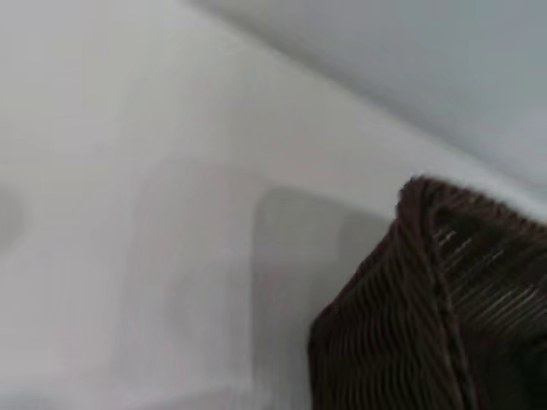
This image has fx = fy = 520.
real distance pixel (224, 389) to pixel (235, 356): 0.02 metres
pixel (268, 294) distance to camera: 0.33 metres
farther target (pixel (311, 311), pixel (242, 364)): pixel (311, 311)
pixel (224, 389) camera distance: 0.29 metres
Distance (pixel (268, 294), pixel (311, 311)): 0.04 metres
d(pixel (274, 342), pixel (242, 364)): 0.03 metres
